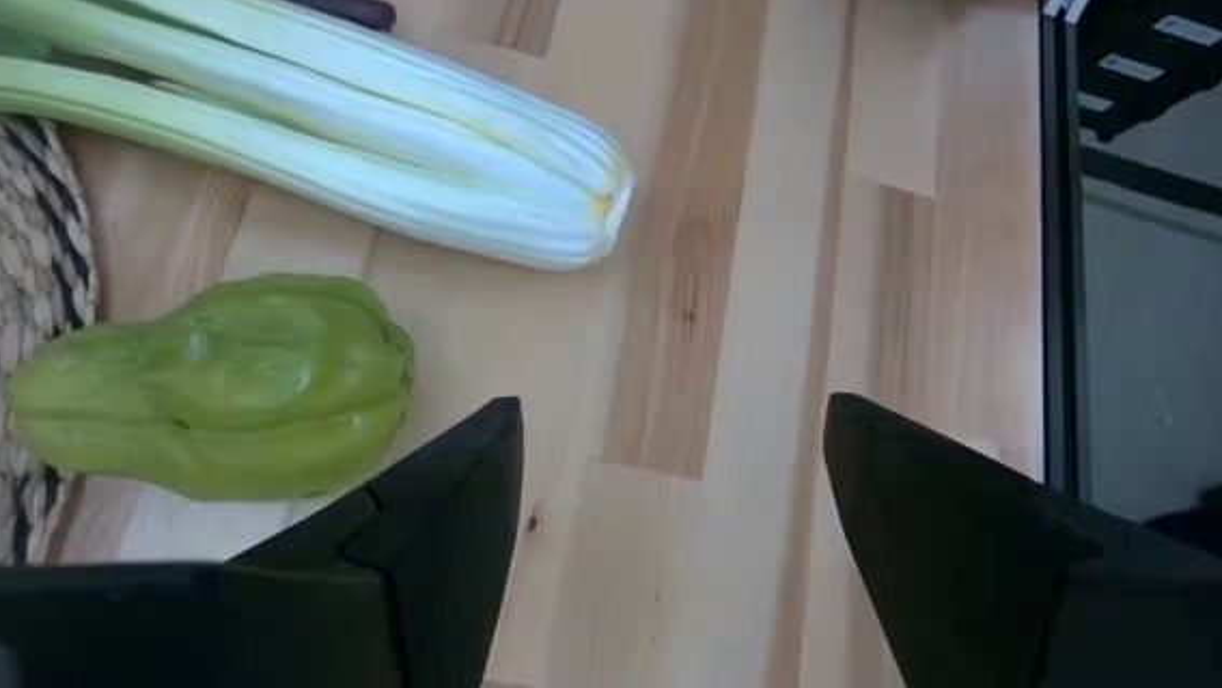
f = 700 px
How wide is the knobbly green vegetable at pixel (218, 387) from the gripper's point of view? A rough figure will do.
6 cm
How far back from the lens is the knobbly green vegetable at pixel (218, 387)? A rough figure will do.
17 cm
